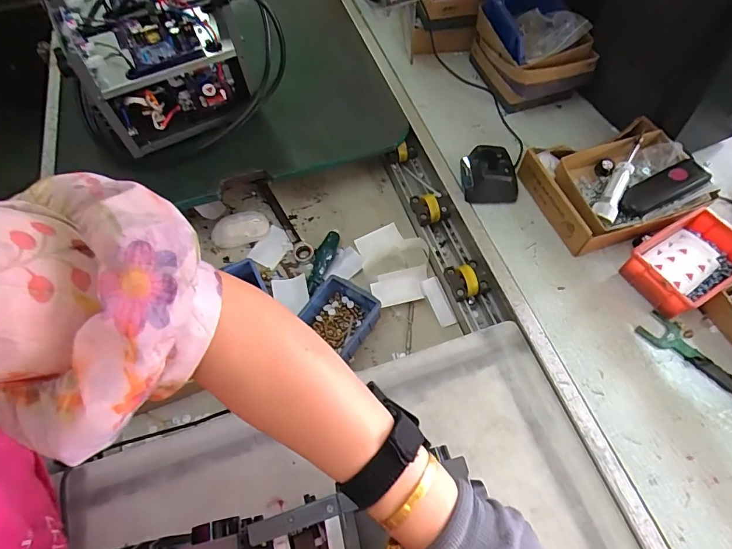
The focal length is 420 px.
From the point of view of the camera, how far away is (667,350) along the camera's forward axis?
51.2 centimetres

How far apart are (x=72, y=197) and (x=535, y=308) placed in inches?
20.06

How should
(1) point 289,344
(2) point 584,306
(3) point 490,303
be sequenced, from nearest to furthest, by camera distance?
1. (1) point 289,344
2. (2) point 584,306
3. (3) point 490,303

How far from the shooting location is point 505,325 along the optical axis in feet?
1.789

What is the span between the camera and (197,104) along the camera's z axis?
688 millimetres

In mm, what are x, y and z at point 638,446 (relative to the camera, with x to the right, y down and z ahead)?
(307, 193, 460)

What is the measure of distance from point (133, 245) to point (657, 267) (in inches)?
23.74

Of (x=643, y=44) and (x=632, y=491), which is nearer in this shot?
(x=632, y=491)

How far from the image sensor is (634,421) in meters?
0.474

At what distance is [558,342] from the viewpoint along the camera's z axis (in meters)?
0.523

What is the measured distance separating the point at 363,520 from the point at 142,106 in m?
0.656

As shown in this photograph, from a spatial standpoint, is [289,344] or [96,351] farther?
[289,344]

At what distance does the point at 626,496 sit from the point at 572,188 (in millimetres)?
400

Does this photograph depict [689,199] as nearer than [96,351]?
No

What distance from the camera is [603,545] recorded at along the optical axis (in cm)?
42.3

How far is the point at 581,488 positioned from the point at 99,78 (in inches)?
31.93

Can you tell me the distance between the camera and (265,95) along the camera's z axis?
0.695 metres

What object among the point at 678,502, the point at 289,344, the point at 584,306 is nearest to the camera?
the point at 289,344

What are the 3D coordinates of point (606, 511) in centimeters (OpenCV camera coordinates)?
(25.7, 25.3, 43.7)

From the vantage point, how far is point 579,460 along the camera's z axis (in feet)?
1.515

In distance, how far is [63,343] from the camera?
192 mm

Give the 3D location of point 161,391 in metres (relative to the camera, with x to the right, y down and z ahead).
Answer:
(-0.118, 0.068, 0.245)

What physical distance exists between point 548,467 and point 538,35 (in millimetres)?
657
